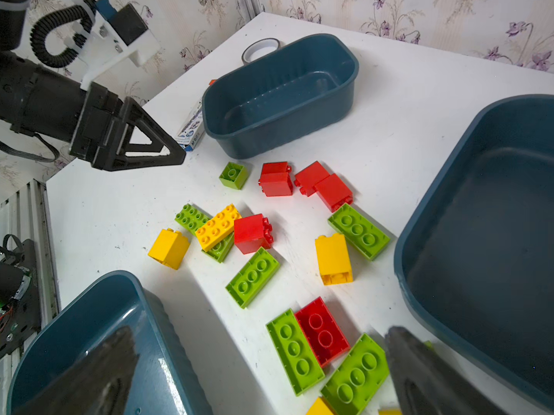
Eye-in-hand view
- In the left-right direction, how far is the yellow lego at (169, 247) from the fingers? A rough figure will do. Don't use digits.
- eleven centimetres left
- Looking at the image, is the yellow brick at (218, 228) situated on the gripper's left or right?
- left
